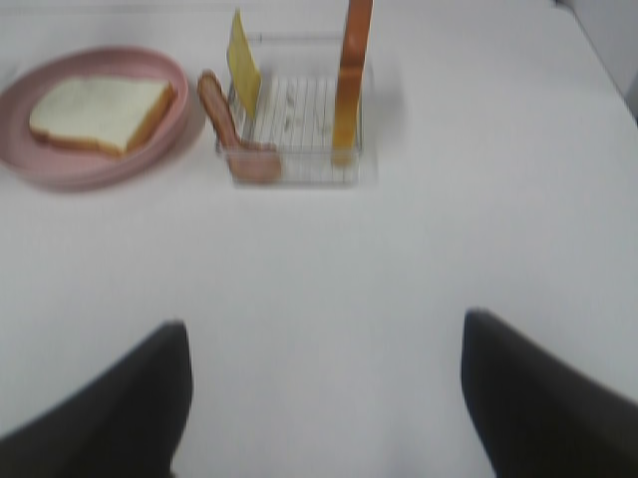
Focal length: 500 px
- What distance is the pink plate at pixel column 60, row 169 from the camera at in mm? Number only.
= 486
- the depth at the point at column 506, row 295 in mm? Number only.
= 389
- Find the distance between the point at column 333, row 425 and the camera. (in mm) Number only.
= 331
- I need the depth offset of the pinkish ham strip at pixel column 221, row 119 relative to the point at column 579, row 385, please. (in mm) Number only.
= 351
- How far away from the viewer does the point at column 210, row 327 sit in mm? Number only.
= 379
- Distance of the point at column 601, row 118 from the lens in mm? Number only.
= 518
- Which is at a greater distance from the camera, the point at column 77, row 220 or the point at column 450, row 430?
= point at column 77, row 220
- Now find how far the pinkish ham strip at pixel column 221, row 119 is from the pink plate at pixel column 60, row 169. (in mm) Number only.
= 177
